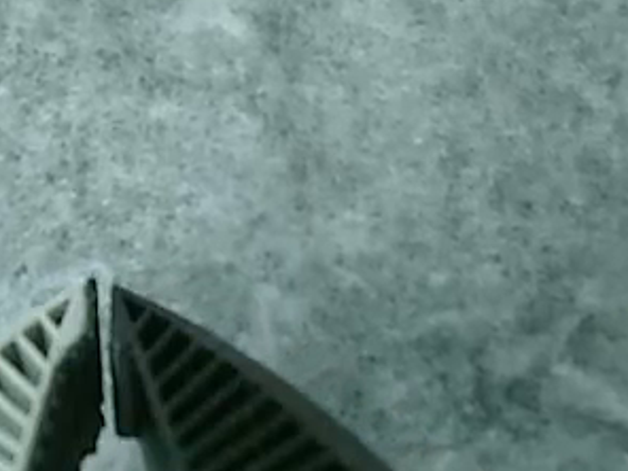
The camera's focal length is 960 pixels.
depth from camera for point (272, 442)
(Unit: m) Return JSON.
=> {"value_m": 0.098}
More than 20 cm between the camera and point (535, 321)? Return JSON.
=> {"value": false}
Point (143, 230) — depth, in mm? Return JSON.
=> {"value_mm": 148}
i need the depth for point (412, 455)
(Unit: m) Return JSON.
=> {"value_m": 0.145}
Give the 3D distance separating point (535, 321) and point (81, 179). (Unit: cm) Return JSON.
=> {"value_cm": 7.3}
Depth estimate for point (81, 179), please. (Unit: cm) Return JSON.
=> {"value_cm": 14.9}
